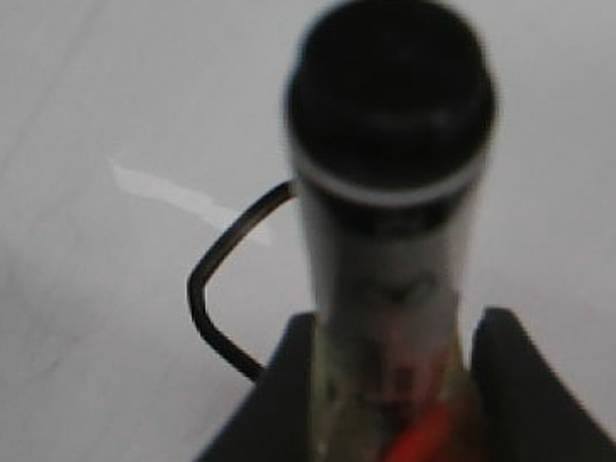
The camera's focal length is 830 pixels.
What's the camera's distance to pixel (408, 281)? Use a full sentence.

The z-distance from the camera to pixel (408, 281) is 0.068 m.

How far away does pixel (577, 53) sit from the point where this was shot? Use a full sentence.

Pixel (577, 53) is at a depth of 0.176 m.

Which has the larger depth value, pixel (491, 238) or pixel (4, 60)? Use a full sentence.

Between pixel (491, 238) and pixel (4, 60), the object deeper in the scene is pixel (4, 60).

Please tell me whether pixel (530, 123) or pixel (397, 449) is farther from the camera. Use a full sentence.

Out of pixel (530, 123) and pixel (397, 449), the one further from the camera is pixel (530, 123).

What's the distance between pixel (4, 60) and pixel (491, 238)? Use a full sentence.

The 3D distance between pixel (4, 60) and pixel (491, 238) comes to 0.150 m.

